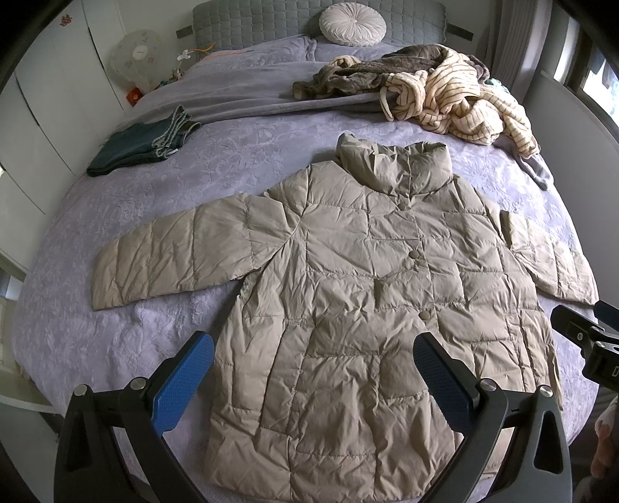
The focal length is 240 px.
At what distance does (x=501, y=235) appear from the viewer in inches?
13.70

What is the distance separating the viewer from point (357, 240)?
0.370 meters

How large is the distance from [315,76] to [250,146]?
0.317 metres

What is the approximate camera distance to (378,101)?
0.519 m

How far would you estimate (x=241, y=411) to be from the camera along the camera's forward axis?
0.787ft

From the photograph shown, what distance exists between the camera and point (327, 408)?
0.778 feet

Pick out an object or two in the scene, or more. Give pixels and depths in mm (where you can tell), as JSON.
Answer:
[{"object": "round cushion", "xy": [352, 25]}, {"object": "fan", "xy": [135, 58]}, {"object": "lavender bedspread", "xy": [96, 329]}, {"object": "beige quilted puffer jacket", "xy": [348, 290], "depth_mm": 321}]

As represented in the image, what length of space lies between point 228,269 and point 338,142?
1.038 ft

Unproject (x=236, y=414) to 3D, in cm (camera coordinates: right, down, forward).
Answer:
(-9.1, 18.6, 23.8)

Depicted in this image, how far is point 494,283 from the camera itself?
0.302 metres

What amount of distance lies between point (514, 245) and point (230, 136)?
2.295 ft

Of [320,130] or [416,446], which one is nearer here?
[416,446]

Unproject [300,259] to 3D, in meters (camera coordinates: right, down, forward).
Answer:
(-0.016, -0.004, 0.350)

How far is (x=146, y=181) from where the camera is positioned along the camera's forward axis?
46.9 cm

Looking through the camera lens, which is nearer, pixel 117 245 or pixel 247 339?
pixel 247 339

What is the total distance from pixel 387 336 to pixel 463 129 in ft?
2.030

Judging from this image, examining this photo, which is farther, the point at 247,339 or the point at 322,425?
the point at 247,339

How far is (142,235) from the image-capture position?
0.369 meters
